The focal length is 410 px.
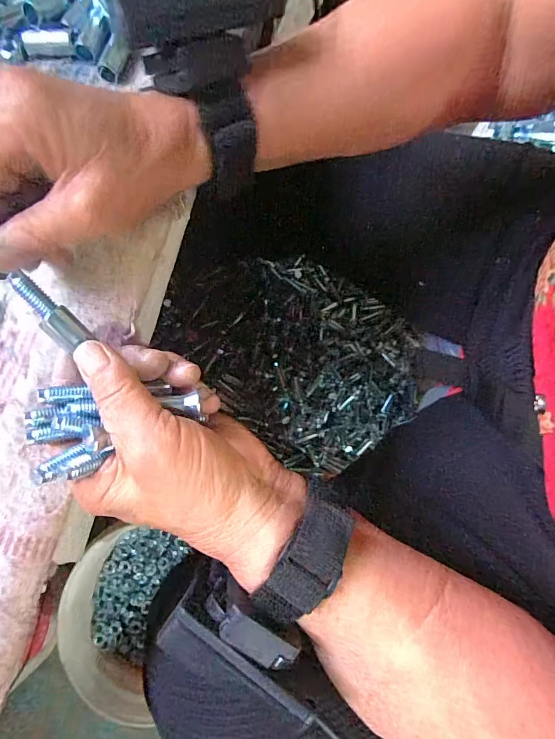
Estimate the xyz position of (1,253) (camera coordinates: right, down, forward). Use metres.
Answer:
(-0.123, -0.052, 0.175)

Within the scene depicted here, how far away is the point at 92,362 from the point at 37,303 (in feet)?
0.113

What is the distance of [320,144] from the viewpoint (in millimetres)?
232

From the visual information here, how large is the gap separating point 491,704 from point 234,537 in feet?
0.402

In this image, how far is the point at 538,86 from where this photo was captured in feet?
0.768

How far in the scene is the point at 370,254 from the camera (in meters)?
0.719

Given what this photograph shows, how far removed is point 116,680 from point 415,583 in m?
0.470

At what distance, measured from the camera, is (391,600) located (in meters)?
0.176

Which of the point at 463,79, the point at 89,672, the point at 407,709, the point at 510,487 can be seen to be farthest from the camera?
the point at 89,672

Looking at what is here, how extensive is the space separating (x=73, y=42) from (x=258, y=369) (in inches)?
16.51

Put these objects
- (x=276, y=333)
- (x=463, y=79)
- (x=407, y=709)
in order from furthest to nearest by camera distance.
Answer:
(x=276, y=333) > (x=463, y=79) > (x=407, y=709)

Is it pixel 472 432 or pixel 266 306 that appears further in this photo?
pixel 266 306

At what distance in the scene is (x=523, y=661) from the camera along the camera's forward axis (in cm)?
18.1

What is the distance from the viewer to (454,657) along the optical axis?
0.173m

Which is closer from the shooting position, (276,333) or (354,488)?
(354,488)

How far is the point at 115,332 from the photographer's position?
0.725ft

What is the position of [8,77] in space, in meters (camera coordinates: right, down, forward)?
(-0.100, -0.108, 0.147)

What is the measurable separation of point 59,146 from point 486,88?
0.728ft

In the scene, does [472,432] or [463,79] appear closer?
[463,79]

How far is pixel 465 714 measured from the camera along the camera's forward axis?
0.561 feet

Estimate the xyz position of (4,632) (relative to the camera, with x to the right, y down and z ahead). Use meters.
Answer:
(-0.122, 0.117, 0.172)

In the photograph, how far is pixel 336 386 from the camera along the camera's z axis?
2.047ft

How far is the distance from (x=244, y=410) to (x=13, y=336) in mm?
430
